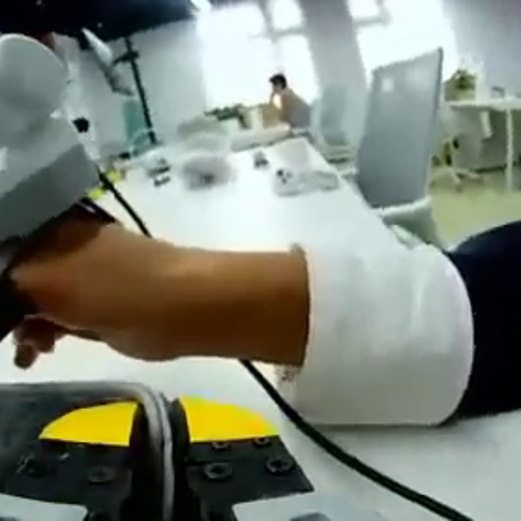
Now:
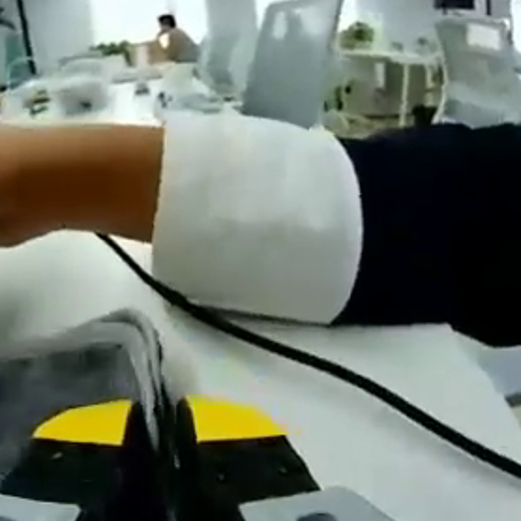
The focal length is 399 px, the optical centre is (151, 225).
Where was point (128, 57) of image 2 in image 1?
[242, 120]
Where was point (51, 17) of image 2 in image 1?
[166, 83]
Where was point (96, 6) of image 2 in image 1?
[207, 69]
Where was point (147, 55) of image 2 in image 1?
[261, 118]
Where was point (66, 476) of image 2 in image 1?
on the gripper
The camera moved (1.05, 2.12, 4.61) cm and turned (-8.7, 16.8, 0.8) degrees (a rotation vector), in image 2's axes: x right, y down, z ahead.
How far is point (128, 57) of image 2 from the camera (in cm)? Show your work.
In image 1: (242, 120)
Lens distortion: too large to triangulate
Estimated depth ~ 372.2 cm
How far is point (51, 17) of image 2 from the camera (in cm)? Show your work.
In image 1: (166, 83)
Lens distortion: too large to triangulate
Estimated depth ~ 489.5 cm
